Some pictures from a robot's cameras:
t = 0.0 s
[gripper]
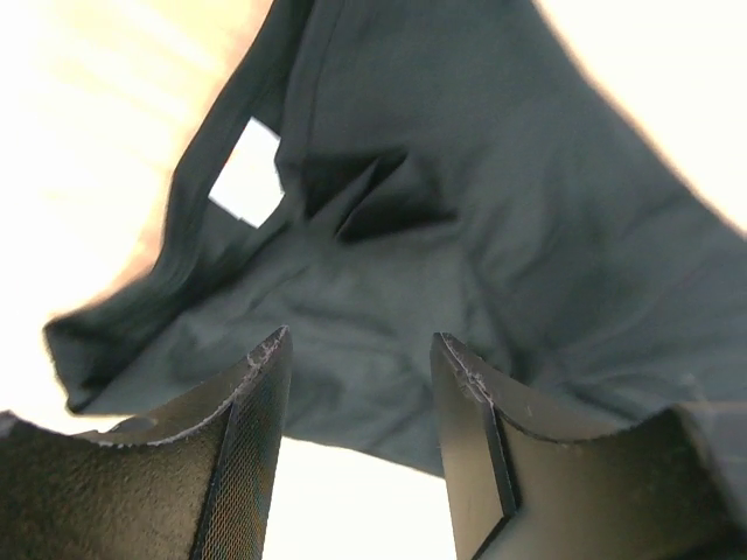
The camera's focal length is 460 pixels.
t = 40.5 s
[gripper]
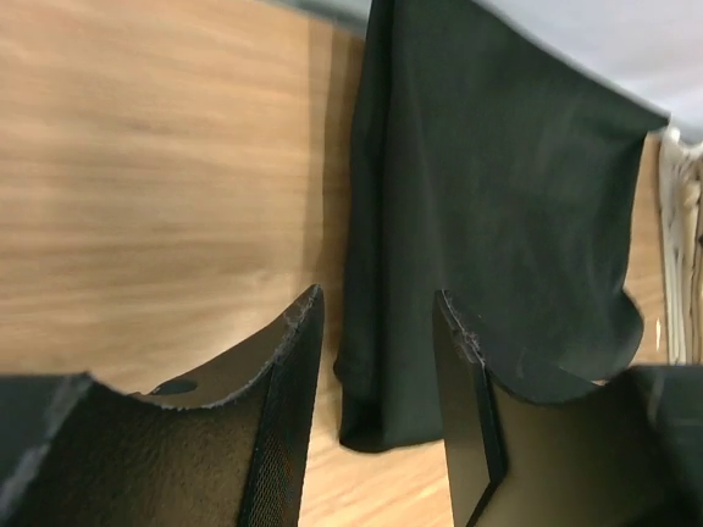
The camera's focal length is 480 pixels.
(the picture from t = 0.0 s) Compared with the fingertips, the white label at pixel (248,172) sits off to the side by 4 cm to the left.
